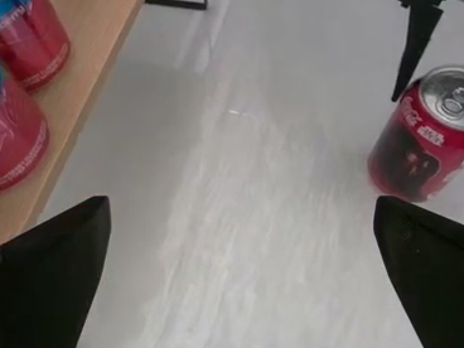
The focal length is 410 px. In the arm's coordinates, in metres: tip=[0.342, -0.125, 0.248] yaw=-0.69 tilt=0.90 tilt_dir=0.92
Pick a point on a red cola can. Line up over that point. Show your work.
Red cola can: pixel (445, 120)
Going straight down, the gripper lands at: (230, 331)
Offset right in the image ≈ 0.145 m
Offset up in the image ≈ 0.112 m
Image right, in the arm's axes = (cos(yaw), sin(yaw)) = (cos(-0.69), sin(-0.69)) = (0.771, -0.637)
Image up, in the arm's axes = (-sin(yaw), cos(yaw)) = (0.637, 0.771)
Move = offset right × image right + offset up × image up = 0.145 × (0.771, -0.637) + 0.112 × (0.637, 0.771) = (0.183, -0.006) m
New position = tip + move = (0.342, -0.125) + (0.183, -0.006) = (0.525, -0.131) m
Distance to move = √(0.183² + (-0.006)²) = 0.183 m
Lined up before moving (within 0.02 m)? 0.183 ≥ 0.02, so no
